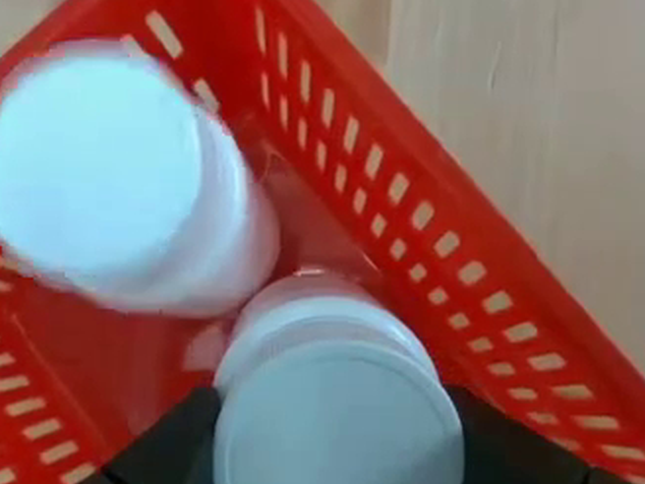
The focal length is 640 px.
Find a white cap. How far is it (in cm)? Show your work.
Pixel: (339, 441)
Opposite edges: (215, 462), (463, 462)
Size in pixels = 463 - 215 = 248 px
True size ≈ 3.5 cm
Distance = focal length * true size / size in pixels = 640 * 3.5 / 248 = 9.0 cm
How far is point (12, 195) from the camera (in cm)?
9.6
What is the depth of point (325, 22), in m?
0.11
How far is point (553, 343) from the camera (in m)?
0.11
